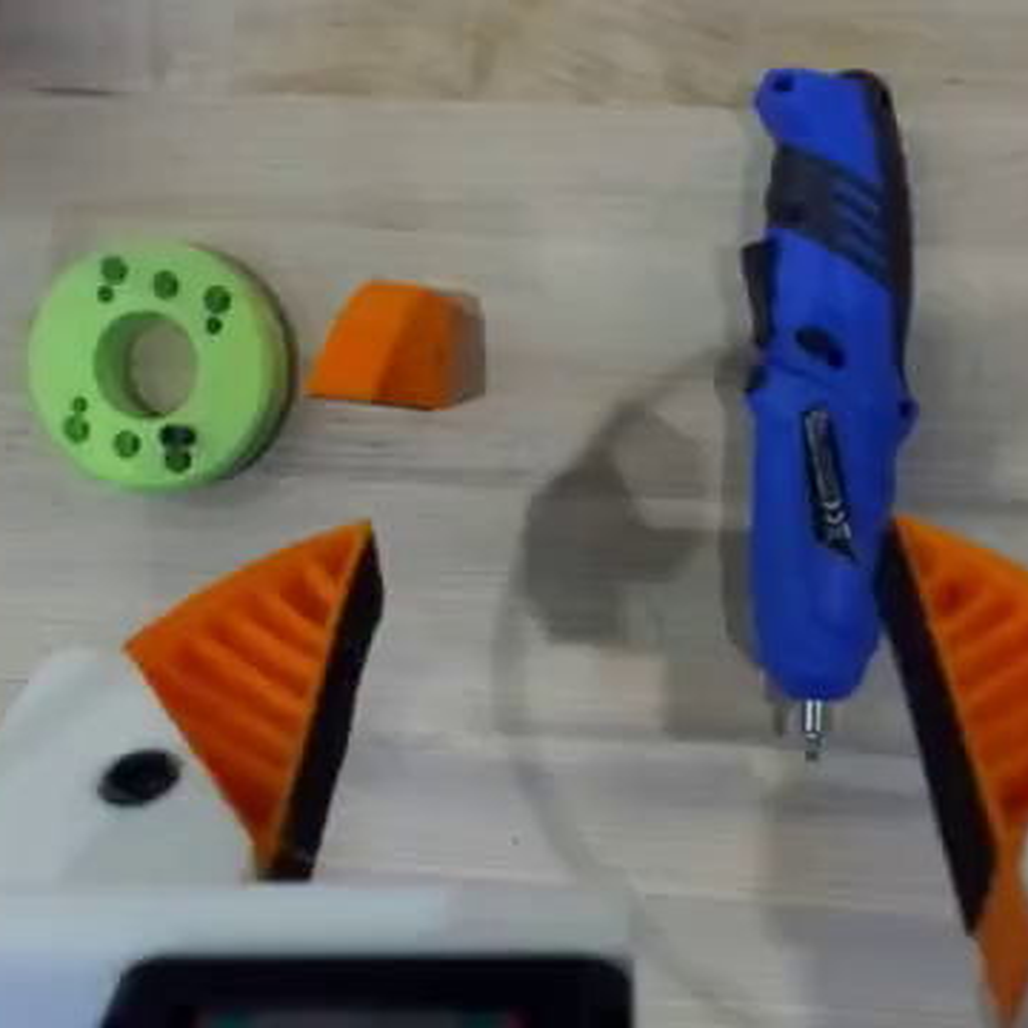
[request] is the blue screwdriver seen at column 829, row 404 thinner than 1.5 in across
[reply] Nope.
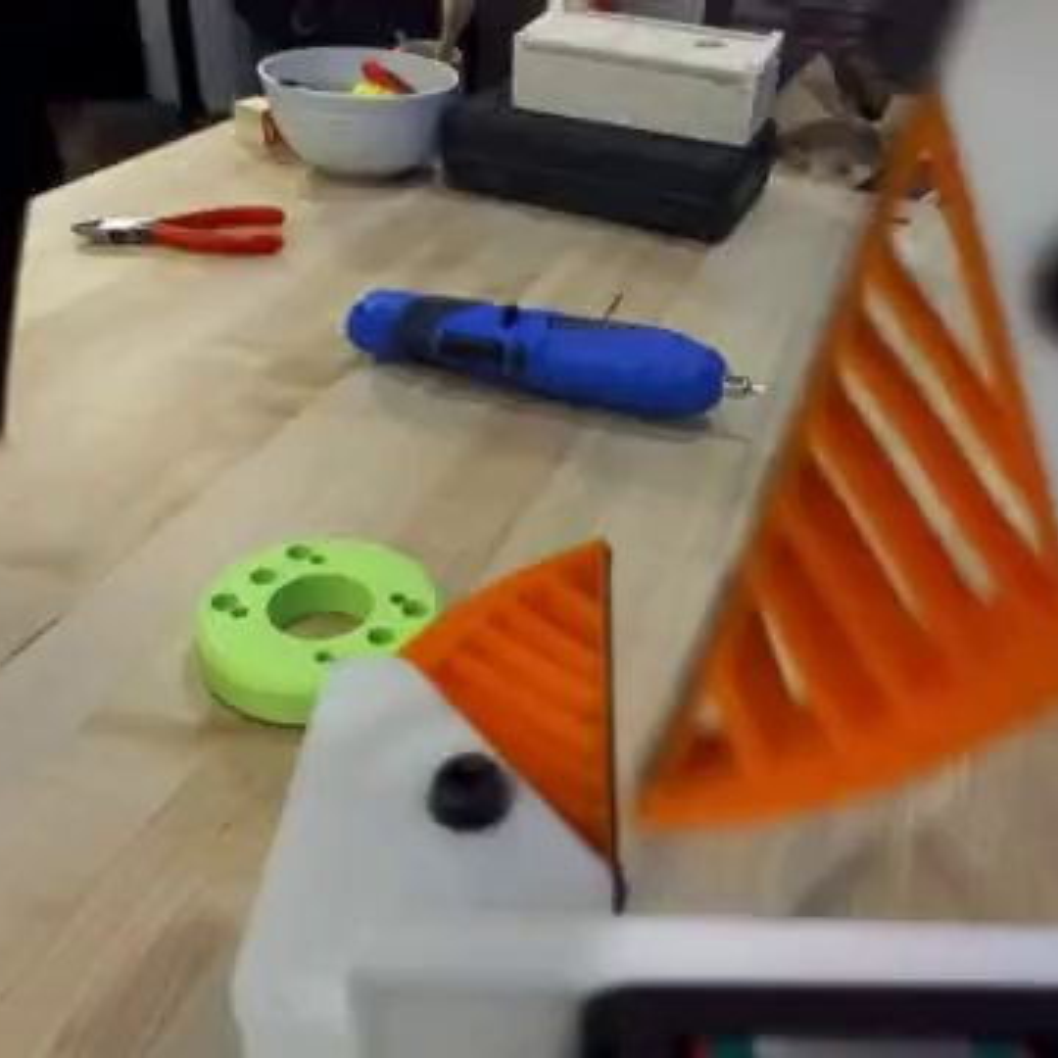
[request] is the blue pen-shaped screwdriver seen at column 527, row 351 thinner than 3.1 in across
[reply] Yep.
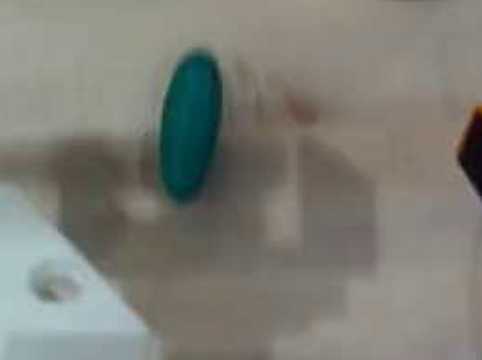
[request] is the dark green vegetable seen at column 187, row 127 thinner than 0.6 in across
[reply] Nope.
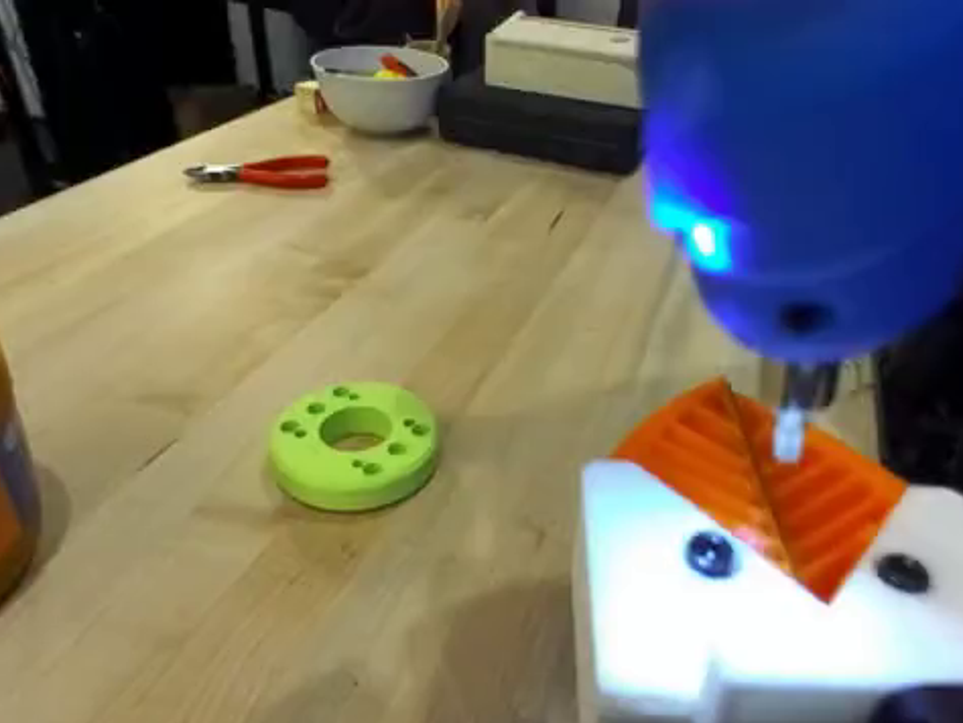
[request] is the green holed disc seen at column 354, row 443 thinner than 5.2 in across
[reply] Yep.
